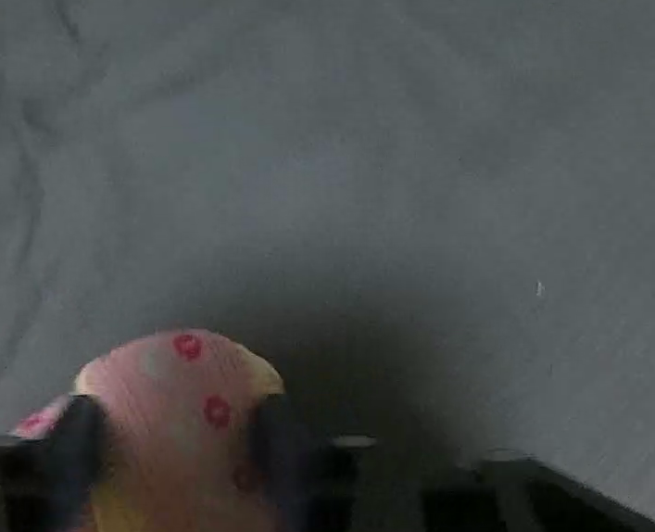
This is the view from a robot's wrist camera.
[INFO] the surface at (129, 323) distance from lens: 22 centimeters
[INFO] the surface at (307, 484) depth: 10 centimeters
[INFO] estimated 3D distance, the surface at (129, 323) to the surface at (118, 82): 12 centimeters
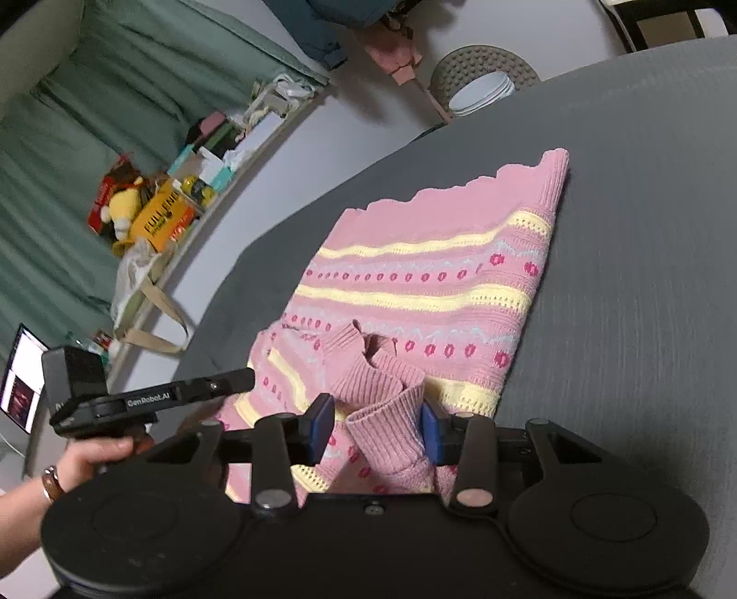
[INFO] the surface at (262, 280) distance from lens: 52 centimeters
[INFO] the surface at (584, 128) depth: 18 centimeters
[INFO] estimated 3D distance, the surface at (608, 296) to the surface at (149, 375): 87 centimeters
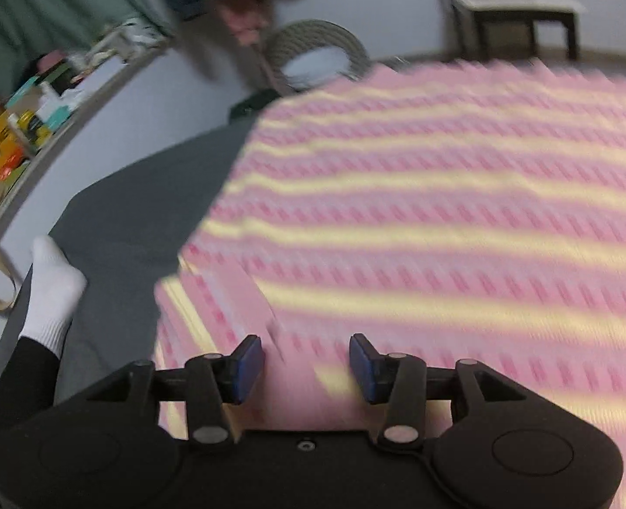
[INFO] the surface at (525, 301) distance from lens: 14 centimeters
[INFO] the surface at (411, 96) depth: 28 centimeters
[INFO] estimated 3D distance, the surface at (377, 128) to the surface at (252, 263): 16 centimeters
